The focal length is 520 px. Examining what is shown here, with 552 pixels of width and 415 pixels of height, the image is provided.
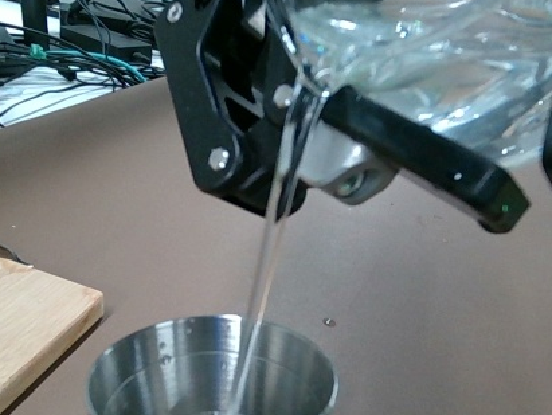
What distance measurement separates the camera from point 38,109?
0.682 m

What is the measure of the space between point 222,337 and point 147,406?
0.082ft

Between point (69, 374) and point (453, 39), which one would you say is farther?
point (69, 374)

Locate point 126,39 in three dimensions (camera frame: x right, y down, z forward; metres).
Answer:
(-0.283, -0.317, 0.994)

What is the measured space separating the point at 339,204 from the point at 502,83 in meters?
0.424

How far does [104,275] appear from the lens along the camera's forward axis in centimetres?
38.1

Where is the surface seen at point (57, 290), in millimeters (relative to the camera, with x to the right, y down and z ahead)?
(-142, 54, 330)

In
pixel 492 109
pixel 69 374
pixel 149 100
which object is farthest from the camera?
pixel 149 100

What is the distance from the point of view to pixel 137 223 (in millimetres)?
458

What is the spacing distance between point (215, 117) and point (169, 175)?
0.414 meters

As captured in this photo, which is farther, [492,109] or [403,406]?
[403,406]

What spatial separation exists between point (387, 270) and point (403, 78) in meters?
0.334

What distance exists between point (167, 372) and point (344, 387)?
0.716 ft

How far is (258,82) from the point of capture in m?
0.170

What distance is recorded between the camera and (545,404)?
13.32 inches

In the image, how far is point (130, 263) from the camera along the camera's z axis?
401 mm

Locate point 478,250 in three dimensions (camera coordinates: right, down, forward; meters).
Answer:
(0.199, 0.043, 0.515)

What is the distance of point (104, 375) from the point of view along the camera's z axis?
0.114 metres

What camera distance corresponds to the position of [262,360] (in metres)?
0.131

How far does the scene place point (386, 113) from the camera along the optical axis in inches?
5.26

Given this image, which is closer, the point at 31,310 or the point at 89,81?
the point at 31,310

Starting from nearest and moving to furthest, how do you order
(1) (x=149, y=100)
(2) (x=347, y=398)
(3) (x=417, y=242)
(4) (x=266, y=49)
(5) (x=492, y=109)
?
1. (5) (x=492, y=109)
2. (4) (x=266, y=49)
3. (2) (x=347, y=398)
4. (3) (x=417, y=242)
5. (1) (x=149, y=100)

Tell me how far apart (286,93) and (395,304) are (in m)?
0.298
